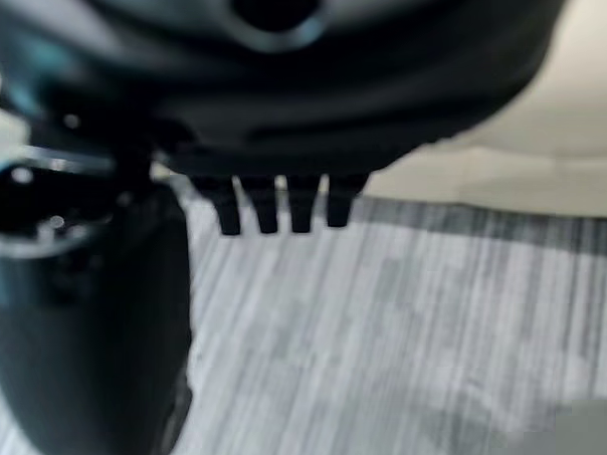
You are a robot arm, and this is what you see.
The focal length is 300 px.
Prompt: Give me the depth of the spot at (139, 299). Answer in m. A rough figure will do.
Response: 0.06 m.

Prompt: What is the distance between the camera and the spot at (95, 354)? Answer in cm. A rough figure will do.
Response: 6 cm.

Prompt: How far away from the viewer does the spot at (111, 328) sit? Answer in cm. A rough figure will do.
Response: 6 cm.

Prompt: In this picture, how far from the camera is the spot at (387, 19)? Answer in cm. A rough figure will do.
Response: 4 cm.

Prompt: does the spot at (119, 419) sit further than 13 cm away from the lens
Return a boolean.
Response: False

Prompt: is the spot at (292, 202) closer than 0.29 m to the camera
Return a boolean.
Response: True

